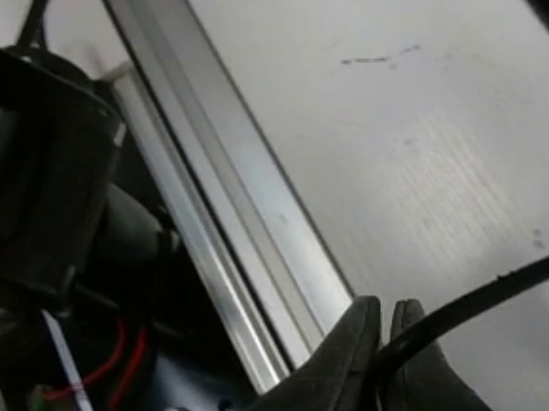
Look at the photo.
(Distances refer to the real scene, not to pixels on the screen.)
A straight line from the point at [438, 283] to the point at [517, 158] would be 7.0 cm long.
The point at [103, 72] sits 41.3 cm from the camera.
From where the picture was taken, the point at [517, 158] is about 33.3 cm away.
By my estimate, the point at [296, 196] is 36.7 cm from the camera.
In this image, the depth of the point at [438, 283] is roughly 32.5 cm.
